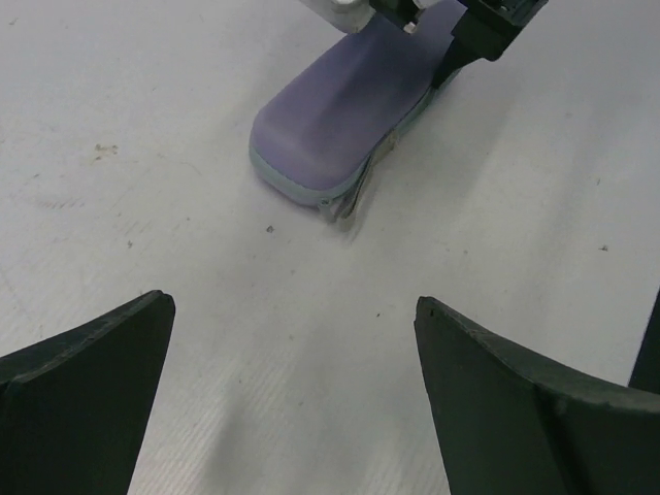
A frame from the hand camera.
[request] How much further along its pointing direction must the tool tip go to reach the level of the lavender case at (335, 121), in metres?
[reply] 0.149 m.
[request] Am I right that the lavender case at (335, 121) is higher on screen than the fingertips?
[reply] Yes.
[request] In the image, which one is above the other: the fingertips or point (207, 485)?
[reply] The fingertips.
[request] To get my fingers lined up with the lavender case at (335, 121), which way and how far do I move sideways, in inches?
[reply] Right 0.8 in.
